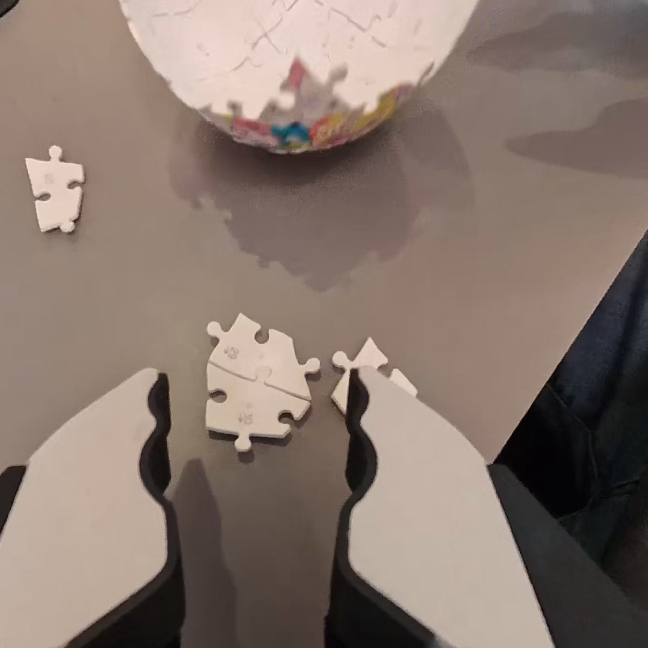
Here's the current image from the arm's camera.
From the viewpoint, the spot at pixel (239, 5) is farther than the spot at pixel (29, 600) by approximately 15.5 centimeters.
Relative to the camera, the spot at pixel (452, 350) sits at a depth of 19.1 centimeters.
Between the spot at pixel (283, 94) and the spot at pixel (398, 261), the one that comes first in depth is the spot at pixel (283, 94).
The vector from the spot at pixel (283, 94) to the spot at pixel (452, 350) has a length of 10.5 centimeters.
